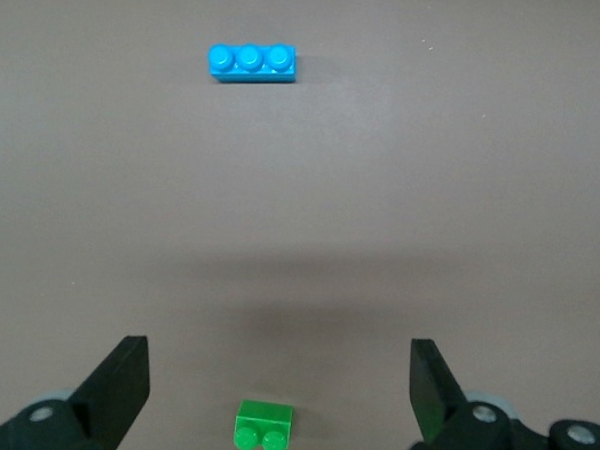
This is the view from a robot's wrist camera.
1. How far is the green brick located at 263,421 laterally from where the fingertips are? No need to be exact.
4 cm left.
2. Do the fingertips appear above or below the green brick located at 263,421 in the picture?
Above.
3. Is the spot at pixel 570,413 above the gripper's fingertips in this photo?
No.
